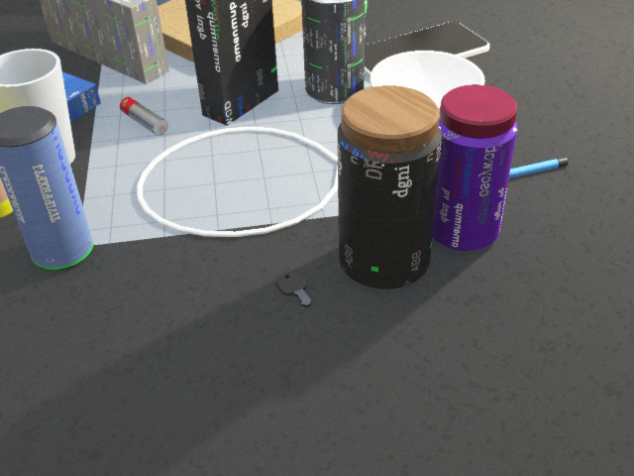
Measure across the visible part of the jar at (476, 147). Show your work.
Real size ≈ 13.7 cm
Endpoints: (470, 250), (480, 84)
Apparent size = √((480 − 470)² + (250 − 84)²) = 166 px
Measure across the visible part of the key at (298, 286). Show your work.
Real size ≈ 2.0 cm
Endpoints: (287, 295), (306, 281)
Apparent size = √((306 − 287)² + (295 − 281)²) = 24 px
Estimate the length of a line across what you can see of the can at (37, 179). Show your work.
Real size ≈ 13.9 cm
Endpoints: (15, 107), (65, 269)
Apparent size = √((65 − 15)² + (269 − 107)²) = 170 px
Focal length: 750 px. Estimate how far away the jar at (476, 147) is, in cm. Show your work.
Depth = focal length × real size / apparent size = 750 × 13.7 / 166 = 61.9 cm
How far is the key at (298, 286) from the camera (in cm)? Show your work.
Depth = focal length × real size / apparent size = 750 × 2.0 / 24 = 62.5 cm
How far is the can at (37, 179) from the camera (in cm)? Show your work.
Depth = focal length × real size / apparent size = 750 × 13.9 / 170 = 61.3 cm
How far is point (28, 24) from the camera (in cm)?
100.2
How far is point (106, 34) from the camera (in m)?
0.868
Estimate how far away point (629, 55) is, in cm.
89.1
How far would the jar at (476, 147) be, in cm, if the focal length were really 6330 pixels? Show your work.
Depth = focal length × real size / apparent size = 6330 × 13.7 / 166 = 522.4 cm
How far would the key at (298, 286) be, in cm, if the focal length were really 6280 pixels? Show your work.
Depth = focal length × real size / apparent size = 6280 × 2.0 / 24 = 523.3 cm
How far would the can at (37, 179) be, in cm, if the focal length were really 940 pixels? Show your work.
Depth = focal length × real size / apparent size = 940 × 13.9 / 170 = 76.9 cm
